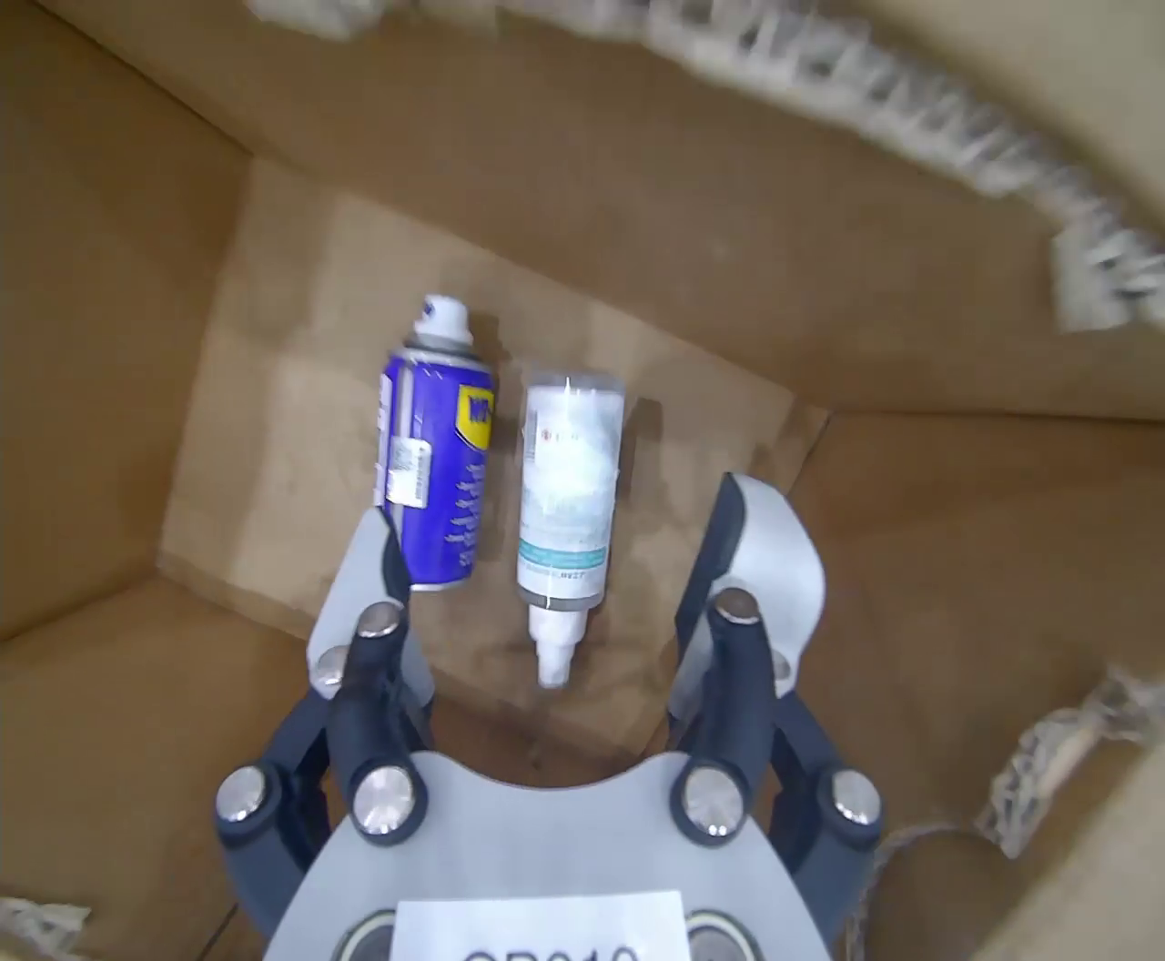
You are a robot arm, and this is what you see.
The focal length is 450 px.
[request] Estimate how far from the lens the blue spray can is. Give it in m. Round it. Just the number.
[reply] 0.18
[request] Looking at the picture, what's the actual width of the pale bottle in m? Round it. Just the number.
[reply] 0.04
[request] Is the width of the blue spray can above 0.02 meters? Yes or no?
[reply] yes
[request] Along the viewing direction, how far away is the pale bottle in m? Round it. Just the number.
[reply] 0.17
